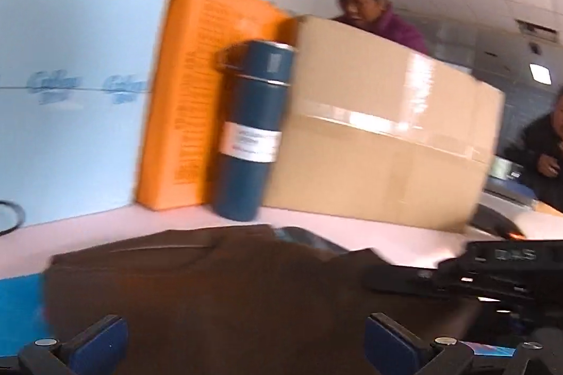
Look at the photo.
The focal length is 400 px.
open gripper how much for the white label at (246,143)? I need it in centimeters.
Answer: Close to 4.0 cm.
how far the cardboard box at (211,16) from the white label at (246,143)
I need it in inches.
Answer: Approximately 6.3 in.
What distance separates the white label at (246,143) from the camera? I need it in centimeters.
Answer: 46.7 cm.
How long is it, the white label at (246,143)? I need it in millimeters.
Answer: I'd put the white label at (246,143) at 70 mm.
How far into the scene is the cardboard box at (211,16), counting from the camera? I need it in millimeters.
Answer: The depth is 424 mm.
